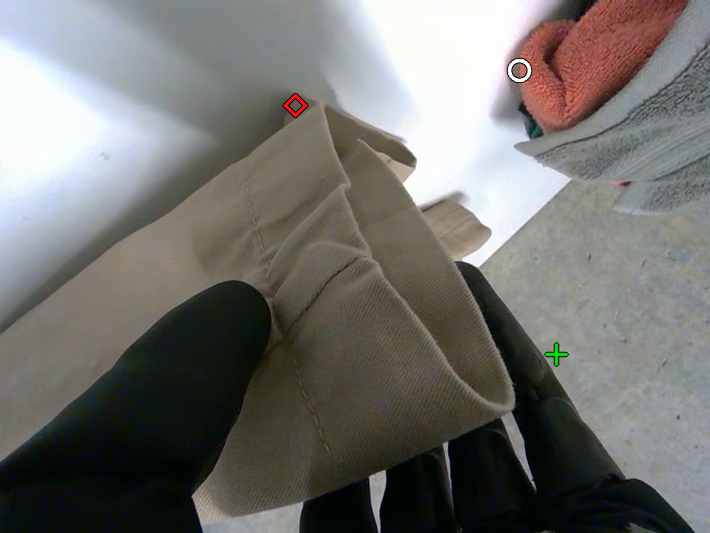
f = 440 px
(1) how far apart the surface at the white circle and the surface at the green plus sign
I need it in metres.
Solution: 0.466 metres
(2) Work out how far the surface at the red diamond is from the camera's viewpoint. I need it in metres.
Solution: 0.217 metres
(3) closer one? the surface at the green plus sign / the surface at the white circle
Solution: the surface at the white circle
